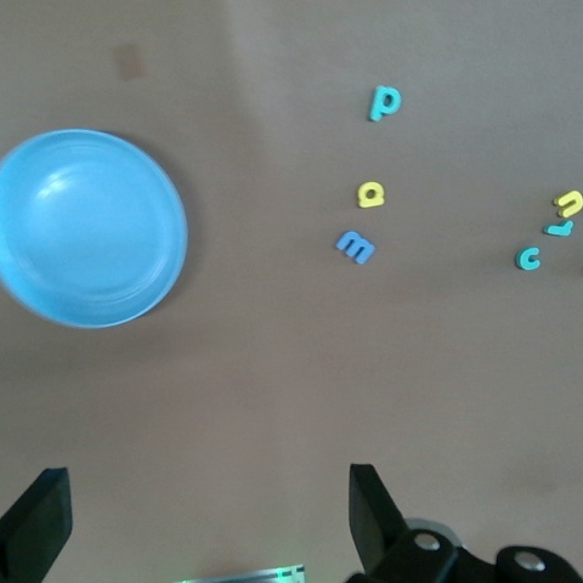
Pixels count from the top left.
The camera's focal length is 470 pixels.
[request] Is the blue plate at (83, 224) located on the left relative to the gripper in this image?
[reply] yes
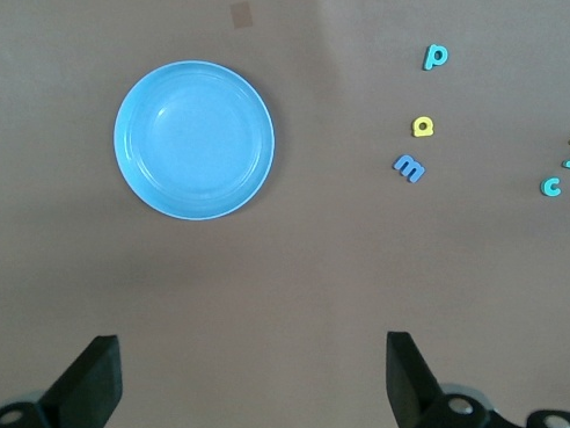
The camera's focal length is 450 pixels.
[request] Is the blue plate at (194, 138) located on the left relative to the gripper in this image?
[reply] yes
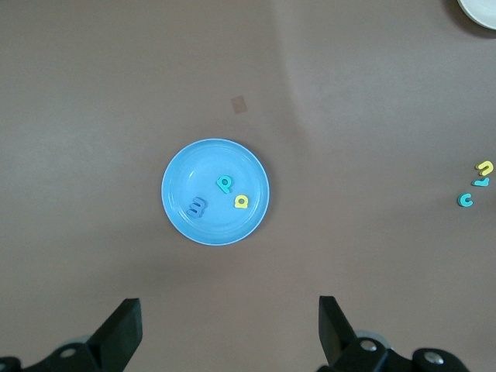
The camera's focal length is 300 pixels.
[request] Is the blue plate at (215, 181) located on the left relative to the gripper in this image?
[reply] yes
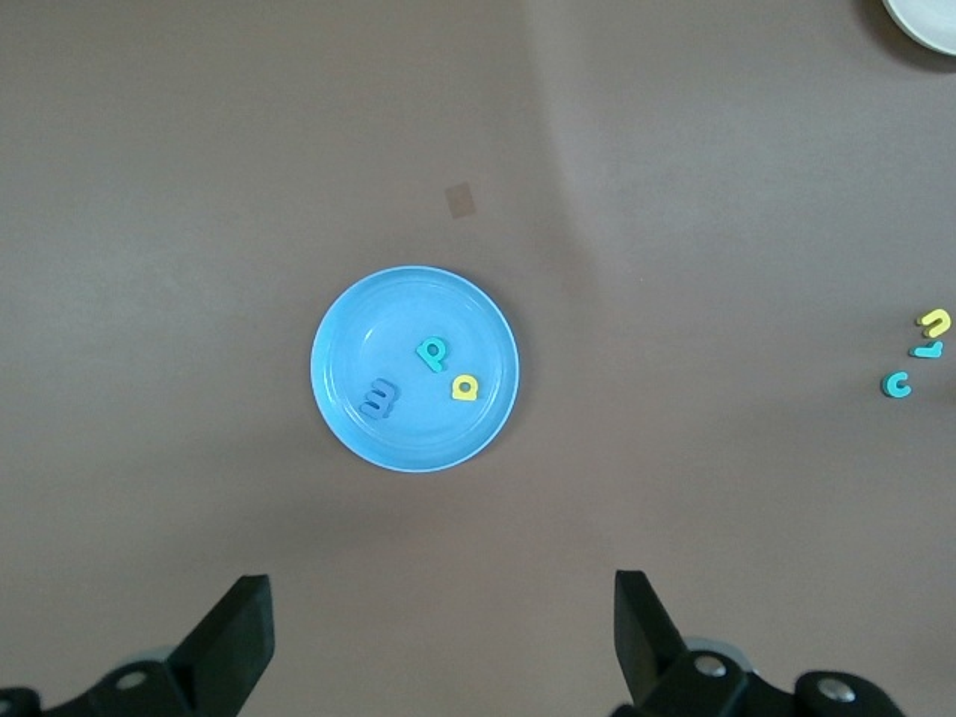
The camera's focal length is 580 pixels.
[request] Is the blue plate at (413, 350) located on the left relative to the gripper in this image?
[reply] yes
